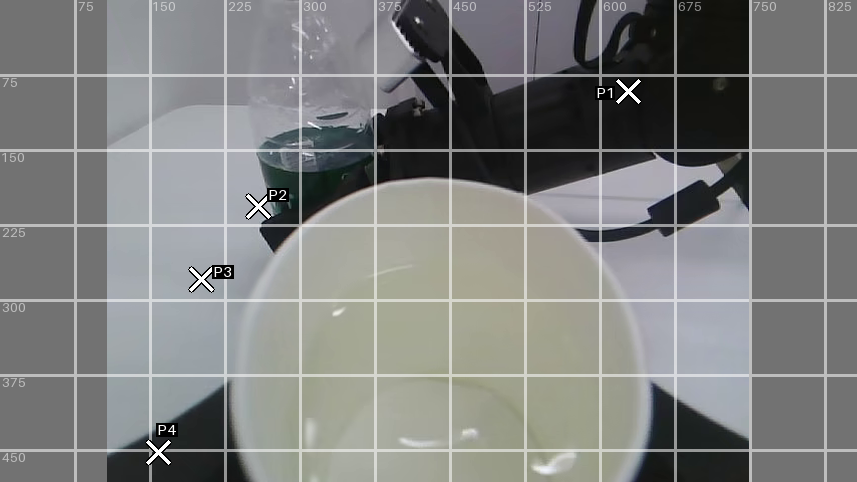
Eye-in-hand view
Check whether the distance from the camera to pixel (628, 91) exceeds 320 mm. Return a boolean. False
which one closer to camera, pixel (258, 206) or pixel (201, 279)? Pixel (201, 279).
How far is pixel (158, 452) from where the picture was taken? ~63 mm.
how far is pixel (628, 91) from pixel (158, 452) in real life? ~215 mm.
